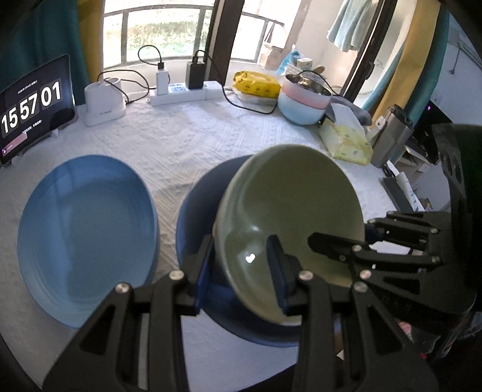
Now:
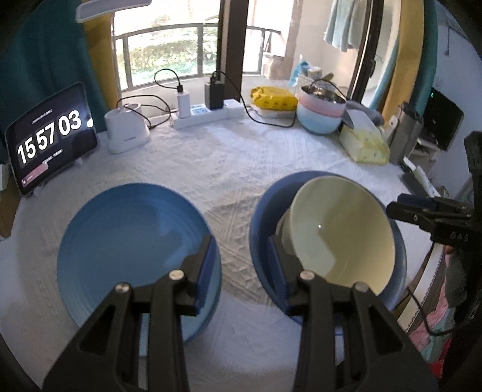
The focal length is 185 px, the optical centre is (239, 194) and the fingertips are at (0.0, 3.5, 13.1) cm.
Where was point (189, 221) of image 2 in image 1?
[138, 197]
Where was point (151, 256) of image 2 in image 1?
[101, 230]
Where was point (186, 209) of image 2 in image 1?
[136, 184]
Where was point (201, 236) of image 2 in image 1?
[147, 214]
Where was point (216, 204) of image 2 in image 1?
[172, 182]
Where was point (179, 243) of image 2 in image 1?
[127, 219]
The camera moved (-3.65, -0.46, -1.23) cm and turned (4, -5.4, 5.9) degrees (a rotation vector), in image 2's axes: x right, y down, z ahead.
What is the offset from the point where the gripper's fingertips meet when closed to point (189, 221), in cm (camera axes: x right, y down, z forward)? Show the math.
Same point in image 1: (138, 197)
Lens distortion: too large to triangulate
Estimated depth ≈ 20.3 cm
Right of the camera ≈ -5.6 cm
Down from the camera ≈ 3.1 cm
From the fingertips = (right, down, depth) - fingertips = (-5.6, 3.1, 20.3) - (0.0, 3.5, 13.1) = (-5.6, -0.4, 7.2) cm
Between the fingers? no
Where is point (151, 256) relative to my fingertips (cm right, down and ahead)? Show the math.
Same point in image 1: (101, 230)
Lens distortion: too large to triangulate
Estimated depth ≈ 19.1 cm
Right of the camera ≈ -10.3 cm
Down from the camera ≈ 7.2 cm
From the fingertips = (right, down, depth) - fingertips = (-10.3, 7.2, 19.1) - (0.0, 3.5, 13.1) = (-10.3, 3.7, 6.0) cm
Between the fingers? no
